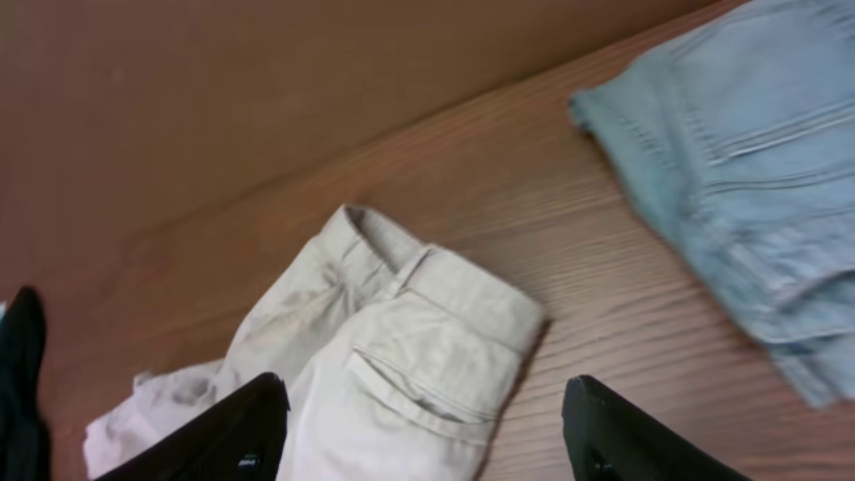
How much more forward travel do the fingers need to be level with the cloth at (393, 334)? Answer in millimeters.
187 mm
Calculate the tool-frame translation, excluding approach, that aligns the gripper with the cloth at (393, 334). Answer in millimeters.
Left by 23 mm, down by 124 mm
